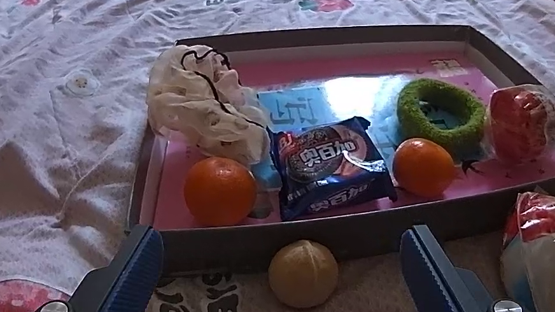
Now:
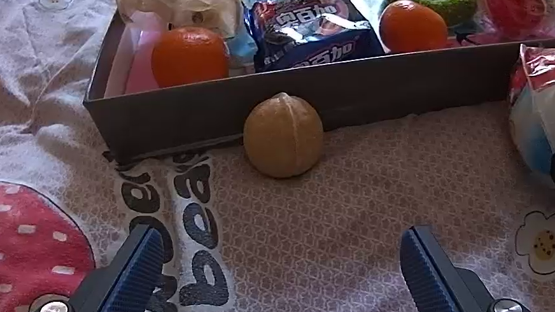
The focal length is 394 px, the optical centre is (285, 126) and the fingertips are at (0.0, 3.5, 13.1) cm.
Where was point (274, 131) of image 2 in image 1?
[298, 277]
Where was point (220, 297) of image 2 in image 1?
out of view
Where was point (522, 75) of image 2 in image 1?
[515, 224]
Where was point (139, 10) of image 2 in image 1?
[168, 127]
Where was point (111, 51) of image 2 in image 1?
[143, 170]
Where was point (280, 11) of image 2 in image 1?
[304, 146]
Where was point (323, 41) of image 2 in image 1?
[342, 183]
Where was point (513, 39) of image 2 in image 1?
[513, 176]
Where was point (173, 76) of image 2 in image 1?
[207, 215]
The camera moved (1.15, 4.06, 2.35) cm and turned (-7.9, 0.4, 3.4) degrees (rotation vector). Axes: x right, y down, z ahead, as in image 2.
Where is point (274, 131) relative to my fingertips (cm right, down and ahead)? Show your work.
In image 1: (298, 277)
Lens distortion: too large to triangulate
Depth: about 15.0 cm
Right of the camera = (x - centre x) * depth / focal length = (274 - 285) * 15.0 / 394 = -0.4 cm
Down from the camera = (y - centre y) * depth / focal length = (131 - 126) * 15.0 / 394 = 0.2 cm
From the fingertips = (right, down, depth) - fingertips = (-0.4, 0.2, 15.0) - (0.0, 3.5, 13.1) = (-0.4, -3.3, 1.9) cm
Between the fingers? no
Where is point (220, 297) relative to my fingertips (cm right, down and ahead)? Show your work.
In image 1: out of view, so can't triangulate
Depth: about 12.7 cm
Right of the camera: about -2.3 cm
Down from the camera: about 5.9 cm
From the fingertips = (right, down, depth) - fingertips = (-2.3, 5.9, 12.7) - (0.0, 3.5, 13.1) = (-2.3, 2.4, -0.4) cm
Between the fingers? no
